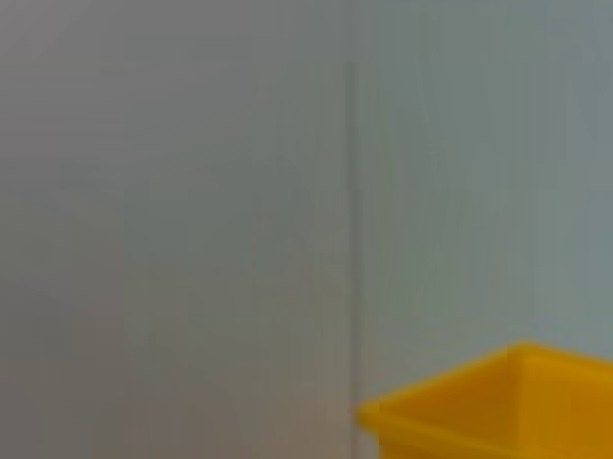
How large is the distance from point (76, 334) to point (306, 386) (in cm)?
16.2

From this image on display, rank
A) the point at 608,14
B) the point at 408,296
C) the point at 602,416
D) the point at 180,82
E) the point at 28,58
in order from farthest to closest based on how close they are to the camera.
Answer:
the point at 608,14, the point at 408,296, the point at 602,416, the point at 180,82, the point at 28,58

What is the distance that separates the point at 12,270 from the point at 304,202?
0.18 m

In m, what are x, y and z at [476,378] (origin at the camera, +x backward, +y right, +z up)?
(-0.606, 0.085, -0.075)

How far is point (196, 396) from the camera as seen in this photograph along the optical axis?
22.20 inches

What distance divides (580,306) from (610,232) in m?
0.07

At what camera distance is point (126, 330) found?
0.52m

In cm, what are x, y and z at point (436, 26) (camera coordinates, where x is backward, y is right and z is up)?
(-68.6, 7.3, 11.4)

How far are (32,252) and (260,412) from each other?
16.9 centimetres

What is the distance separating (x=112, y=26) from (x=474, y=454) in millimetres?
230

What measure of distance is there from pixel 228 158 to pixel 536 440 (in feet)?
0.74

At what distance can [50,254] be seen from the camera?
486 mm

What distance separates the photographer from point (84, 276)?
501mm

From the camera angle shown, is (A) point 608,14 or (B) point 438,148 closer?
(B) point 438,148

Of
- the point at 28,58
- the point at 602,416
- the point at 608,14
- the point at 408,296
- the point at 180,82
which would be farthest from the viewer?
the point at 608,14

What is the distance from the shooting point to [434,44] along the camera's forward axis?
0.69 metres

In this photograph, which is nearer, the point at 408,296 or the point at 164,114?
the point at 164,114

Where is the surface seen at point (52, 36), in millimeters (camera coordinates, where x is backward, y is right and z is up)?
(-475, -96, 73)

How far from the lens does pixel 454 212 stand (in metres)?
0.73

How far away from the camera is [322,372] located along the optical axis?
0.64 metres

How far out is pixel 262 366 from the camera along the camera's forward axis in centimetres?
59.8

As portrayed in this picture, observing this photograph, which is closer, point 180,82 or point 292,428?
point 180,82

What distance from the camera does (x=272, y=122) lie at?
22.98 inches
